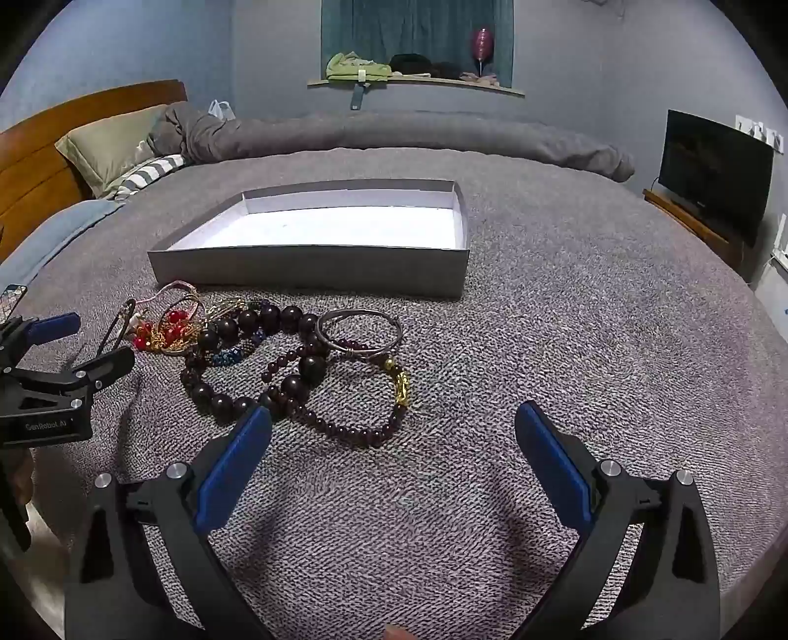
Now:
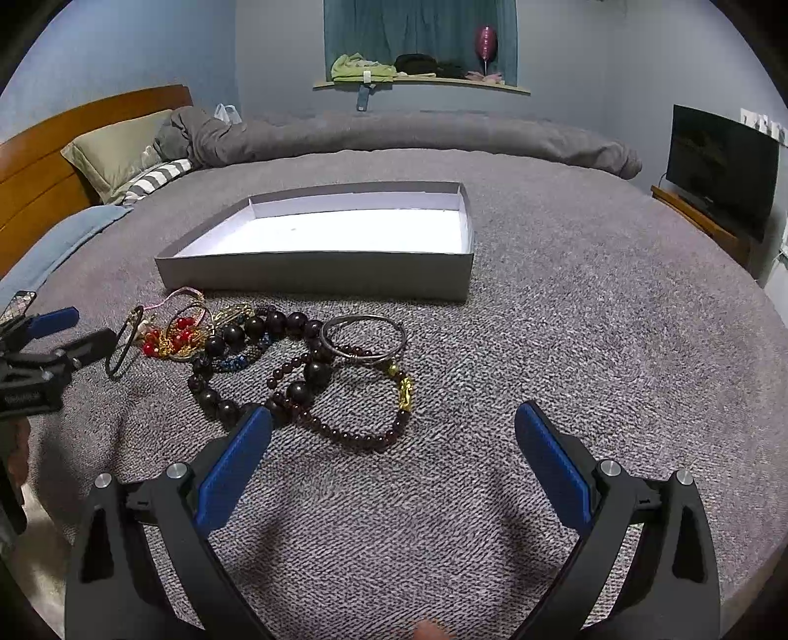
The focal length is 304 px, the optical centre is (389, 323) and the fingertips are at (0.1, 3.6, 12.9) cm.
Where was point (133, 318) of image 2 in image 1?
[125, 311]
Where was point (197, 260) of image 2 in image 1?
[190, 254]
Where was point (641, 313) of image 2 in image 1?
[634, 312]
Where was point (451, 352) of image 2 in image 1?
[447, 347]
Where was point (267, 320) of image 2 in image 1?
[261, 314]
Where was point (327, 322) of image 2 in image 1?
[322, 316]
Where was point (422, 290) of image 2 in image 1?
[418, 285]
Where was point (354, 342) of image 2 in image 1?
[350, 337]
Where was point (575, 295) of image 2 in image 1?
[569, 293]
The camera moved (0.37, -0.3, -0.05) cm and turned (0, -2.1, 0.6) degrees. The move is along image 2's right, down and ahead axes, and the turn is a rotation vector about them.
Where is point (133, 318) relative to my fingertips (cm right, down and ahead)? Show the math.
Same point in image 1: (125, 311)
Lens distortion: too large to triangulate
Depth: about 18.3 cm
Right of the camera: about -21.1 cm
Down from the camera: about -0.4 cm
Offset = (right, down, depth) - fingertips = (-21.1, -0.4, 18.3) - (0.1, 3.6, 12.9) = (-21.2, -4.0, 5.4) cm
Would the fingertips close on that exact spot? no
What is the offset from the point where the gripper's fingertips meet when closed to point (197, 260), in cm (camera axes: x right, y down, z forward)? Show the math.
Same point in image 1: (190, 254)
Lens distortion: too large to triangulate
Depth: about 21.3 cm
Right of the camera: about -16.1 cm
Down from the camera: about -5.2 cm
Offset = (right, down, depth) - fingertips = (-16.1, -5.2, 21.3) - (0.1, 3.6, 12.9) = (-16.2, -8.8, 8.4) cm
Would the fingertips close on that exact spot? no
